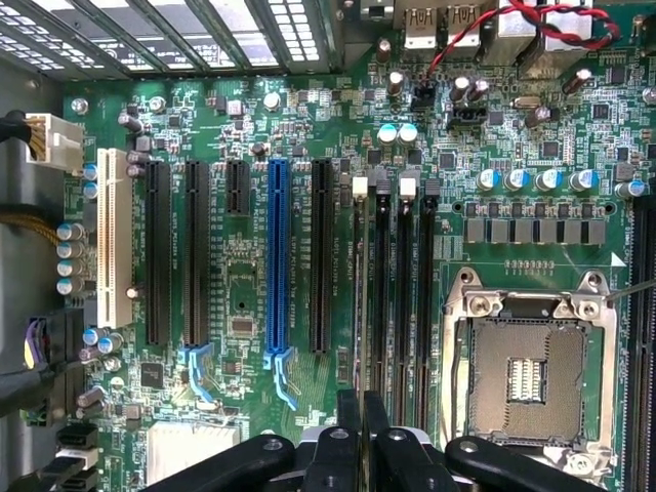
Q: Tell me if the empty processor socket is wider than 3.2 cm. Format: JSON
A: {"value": true}
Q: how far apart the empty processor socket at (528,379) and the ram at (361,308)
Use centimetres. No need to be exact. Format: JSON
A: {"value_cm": 8}
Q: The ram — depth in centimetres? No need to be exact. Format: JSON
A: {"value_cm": 19}
